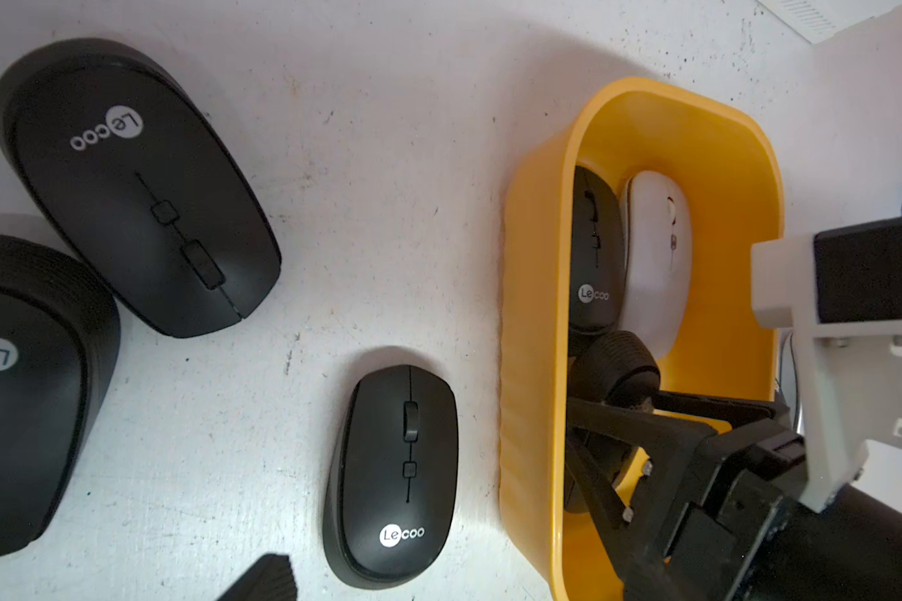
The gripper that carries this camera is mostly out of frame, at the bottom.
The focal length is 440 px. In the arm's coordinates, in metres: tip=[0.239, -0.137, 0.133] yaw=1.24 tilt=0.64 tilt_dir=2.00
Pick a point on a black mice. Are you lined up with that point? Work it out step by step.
Black mice: pixel (118, 157)
Spot straight below the gripper: (340, 450)
Error right in the image ≈ -0.071 m
Error up in the image ≈ 0.102 m
Image right, in the arm's axes = (cos(yaw), sin(yaw)) = (cos(1.24), sin(1.24)) = (0.325, 0.946)
Image up, in the arm's axes = (-sin(yaw), cos(yaw)) = (-0.946, 0.325)
Move = error right × image right + error up × image up = -0.071 × (0.325, 0.946) + 0.102 × (-0.946, 0.325) = (-0.120, -0.034) m
Goal = tip + move = (0.239, -0.137) + (-0.120, -0.034) = (0.119, -0.171) m
Distance to move = √((-0.120)² + (-0.034)²) = 0.125 m
Lined up (within 0.02 m)? 0.125 ≥ 0.02, so no
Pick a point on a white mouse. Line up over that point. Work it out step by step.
White mouse: pixel (656, 203)
Spot straight below the gripper: (340, 450)
Error right in the image ≈ 0.183 m
Error up in the image ≈ 0.115 m
Image right, in the arm's axes = (cos(yaw), sin(yaw)) = (cos(1.24), sin(1.24)) = (0.325, 0.946)
Image up, in the arm's axes = (-sin(yaw), cos(yaw)) = (-0.946, 0.325)
Move = error right × image right + error up × image up = 0.183 × (0.325, 0.946) + 0.115 × (-0.946, 0.325) = (-0.049, 0.210) m
Goal = tip + move = (0.239, -0.137) + (-0.049, 0.210) = (0.190, 0.073) m
Distance to move = √((-0.049)² + 0.210²) = 0.216 m
Lined up already (within 0.02 m)? 0.216 ≥ 0.02, so no
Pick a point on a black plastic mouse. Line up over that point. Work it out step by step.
Black plastic mouse: pixel (599, 252)
Spot straight below the gripper: (340, 450)
Error right in the image ≈ 0.132 m
Error up in the image ≈ 0.084 m
Image right, in the arm's axes = (cos(yaw), sin(yaw)) = (cos(1.24), sin(1.24)) = (0.325, 0.946)
Image up, in the arm's axes = (-sin(yaw), cos(yaw)) = (-0.946, 0.325)
Move = error right × image right + error up × image up = 0.132 × (0.325, 0.946) + 0.084 × (-0.946, 0.325) = (-0.037, 0.152) m
Goal = tip + move = (0.239, -0.137) + (-0.037, 0.152) = (0.202, 0.015) m
Distance to move = √((-0.037)² + 0.152²) = 0.156 m
Lined up already (within 0.02 m)? 0.156 ≥ 0.02, so no
